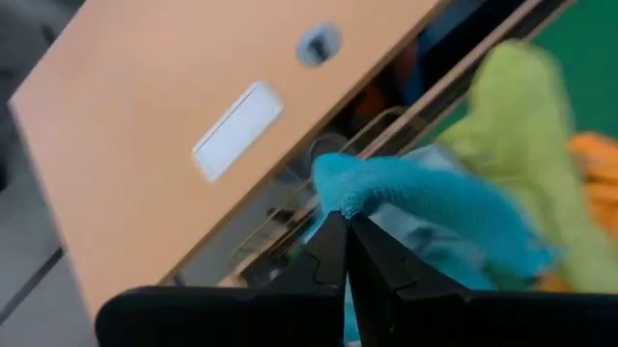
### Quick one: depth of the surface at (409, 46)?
48 cm

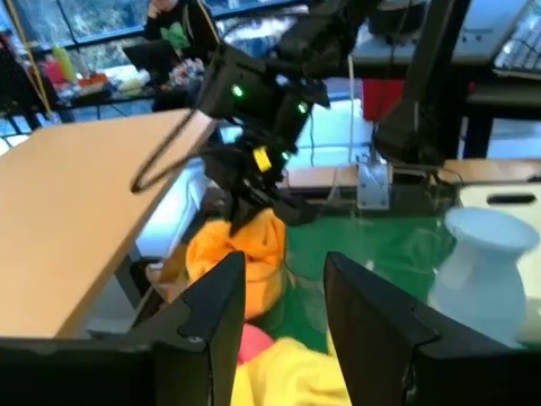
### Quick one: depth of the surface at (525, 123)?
78 cm

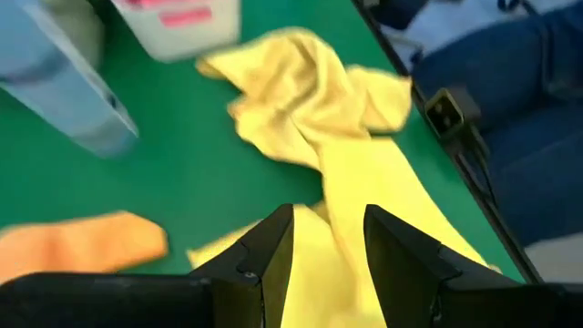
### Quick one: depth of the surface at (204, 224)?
29 cm

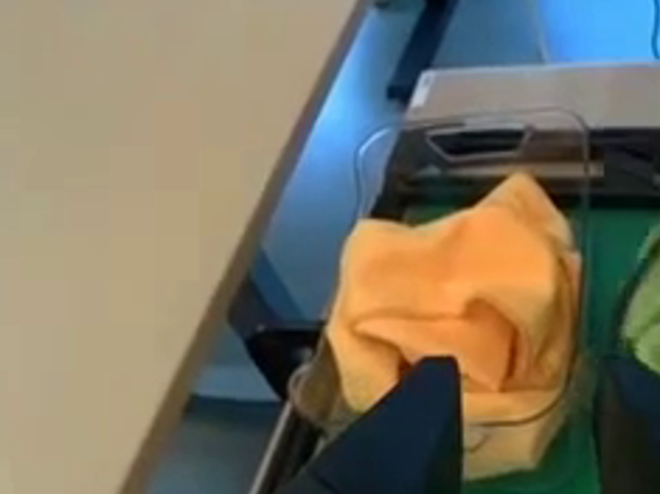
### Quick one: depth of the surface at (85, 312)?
79 cm

